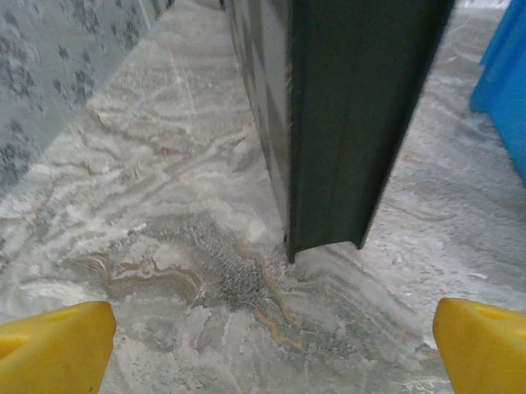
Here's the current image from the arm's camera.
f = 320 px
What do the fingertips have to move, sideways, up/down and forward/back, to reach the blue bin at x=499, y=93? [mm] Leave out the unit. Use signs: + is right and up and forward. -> [+162, +40, +170]
